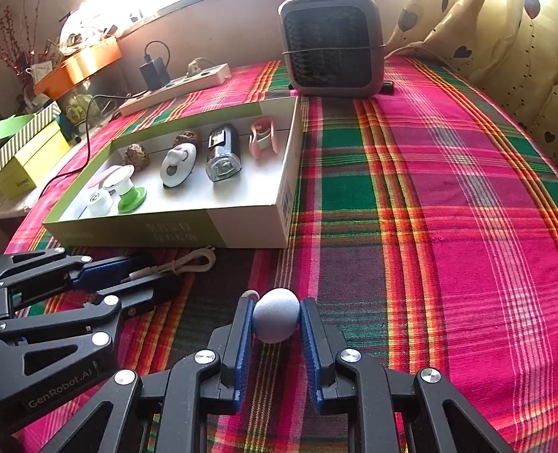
(1) What's the depth of the spot at pixel (401, 214) in this frame?
Solution: 15.6 cm, roughly.
(2) What's the depth of the spot at pixel (169, 39) in this frame?
Solution: 52.3 cm, roughly.
(3) What's the depth of the spot at pixel (251, 155) in this frame?
Solution: 22.9 cm, roughly.
(4) What's the depth of the spot at pixel (277, 398) in this frame?
Solution: 10.1 cm, roughly.
(5) What's the depth of the spot at pixel (145, 398) in this frame?
Solution: 5.8 cm, roughly.
(6) What's the depth of the spot at pixel (309, 158) in this frame?
Solution: 21.3 cm, roughly.
